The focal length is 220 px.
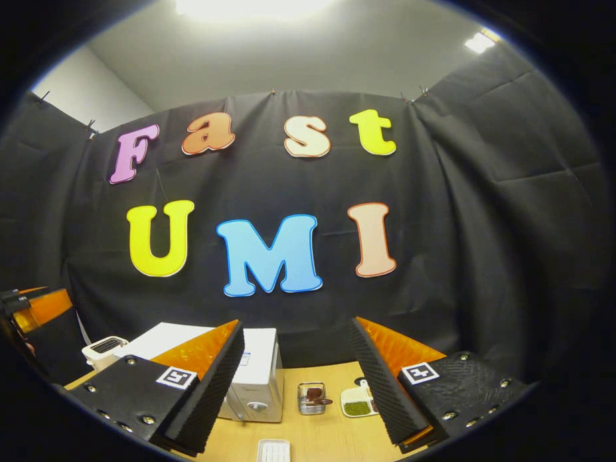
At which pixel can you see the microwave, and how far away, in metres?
(255,382), 0.301 metres

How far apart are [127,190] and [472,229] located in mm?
1355

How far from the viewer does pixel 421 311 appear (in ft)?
2.326

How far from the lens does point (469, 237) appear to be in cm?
62.9

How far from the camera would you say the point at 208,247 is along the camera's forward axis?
26.41 inches

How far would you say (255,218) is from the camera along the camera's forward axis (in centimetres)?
70.9

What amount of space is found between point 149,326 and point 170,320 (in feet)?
0.413

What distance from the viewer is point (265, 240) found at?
2.328 feet

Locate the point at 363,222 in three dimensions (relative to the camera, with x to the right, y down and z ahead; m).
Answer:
(0.205, -0.035, 0.762)

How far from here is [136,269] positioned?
58.8 cm

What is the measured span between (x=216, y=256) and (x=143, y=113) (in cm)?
233.4

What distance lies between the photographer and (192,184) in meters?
0.662

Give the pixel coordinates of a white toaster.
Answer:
[103,348]

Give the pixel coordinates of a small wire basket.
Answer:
(311, 397)

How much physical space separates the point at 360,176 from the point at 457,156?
44.3 centimetres

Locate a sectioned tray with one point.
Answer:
(358, 406)

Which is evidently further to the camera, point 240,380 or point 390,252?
point 390,252

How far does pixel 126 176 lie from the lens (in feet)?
1.994

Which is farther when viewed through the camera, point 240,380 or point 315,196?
point 315,196

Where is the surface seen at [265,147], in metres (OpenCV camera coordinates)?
(-0.159, -0.361, 0.738)
